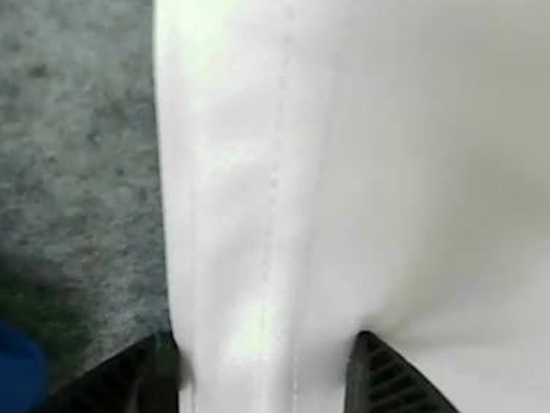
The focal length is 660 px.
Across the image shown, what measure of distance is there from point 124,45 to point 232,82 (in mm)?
14

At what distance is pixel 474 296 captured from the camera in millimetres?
111

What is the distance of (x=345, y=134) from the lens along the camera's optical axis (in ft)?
0.30

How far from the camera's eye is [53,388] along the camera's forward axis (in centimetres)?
11.4

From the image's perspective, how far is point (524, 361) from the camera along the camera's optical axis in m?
0.12

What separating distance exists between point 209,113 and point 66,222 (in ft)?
0.09

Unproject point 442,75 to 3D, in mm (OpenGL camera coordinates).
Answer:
(21, 17, -89)

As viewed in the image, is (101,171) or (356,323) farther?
(356,323)

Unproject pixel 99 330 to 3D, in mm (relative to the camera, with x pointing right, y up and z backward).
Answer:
(-29, -21, -108)

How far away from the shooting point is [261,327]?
4.27 inches

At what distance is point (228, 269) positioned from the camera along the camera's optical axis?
102mm

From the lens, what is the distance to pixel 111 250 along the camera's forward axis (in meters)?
0.10

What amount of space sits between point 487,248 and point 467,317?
0.01 metres

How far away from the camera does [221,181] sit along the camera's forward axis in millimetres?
94

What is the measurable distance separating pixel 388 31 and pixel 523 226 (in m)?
0.04

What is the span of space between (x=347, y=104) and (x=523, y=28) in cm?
2.2

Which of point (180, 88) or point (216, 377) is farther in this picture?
point (216, 377)

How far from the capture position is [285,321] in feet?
0.35

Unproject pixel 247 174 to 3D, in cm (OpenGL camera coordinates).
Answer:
(-0.4, 0.5, -9.4)

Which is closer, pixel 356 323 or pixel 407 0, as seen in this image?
pixel 407 0
